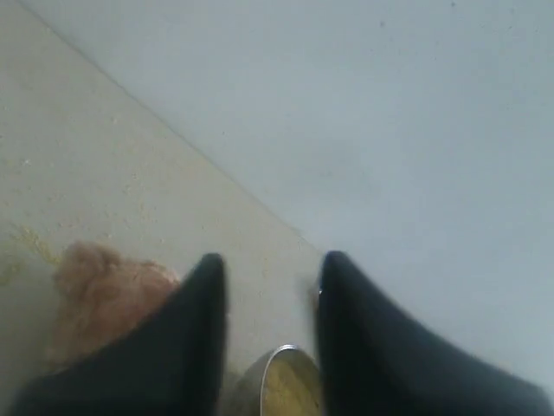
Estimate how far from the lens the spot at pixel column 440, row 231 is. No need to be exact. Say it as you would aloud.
Sixty-seven centimetres
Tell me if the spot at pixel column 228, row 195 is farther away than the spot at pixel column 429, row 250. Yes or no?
No
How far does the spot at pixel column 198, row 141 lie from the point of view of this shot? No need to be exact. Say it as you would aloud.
Fifty-eight centimetres
